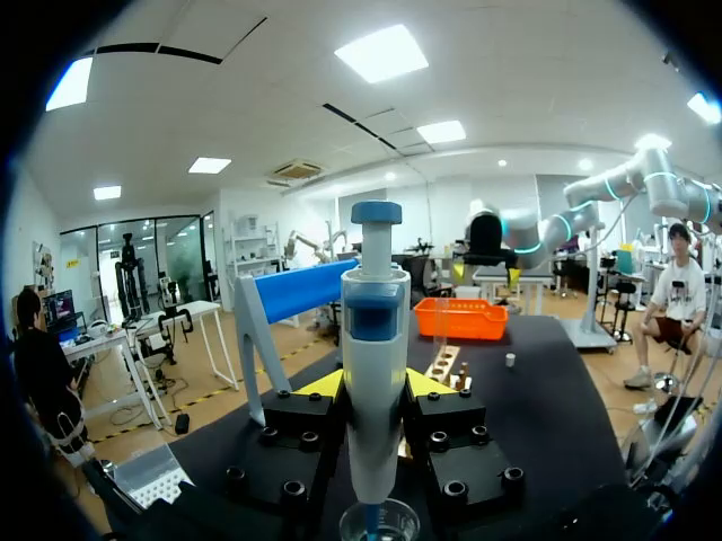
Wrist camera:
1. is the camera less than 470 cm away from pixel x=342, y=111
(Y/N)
Y
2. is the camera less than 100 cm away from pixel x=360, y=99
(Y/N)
N
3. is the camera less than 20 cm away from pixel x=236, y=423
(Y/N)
N
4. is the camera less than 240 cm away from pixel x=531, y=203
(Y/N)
N
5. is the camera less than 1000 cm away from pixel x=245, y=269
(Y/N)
Y
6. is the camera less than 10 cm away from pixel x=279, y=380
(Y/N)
N
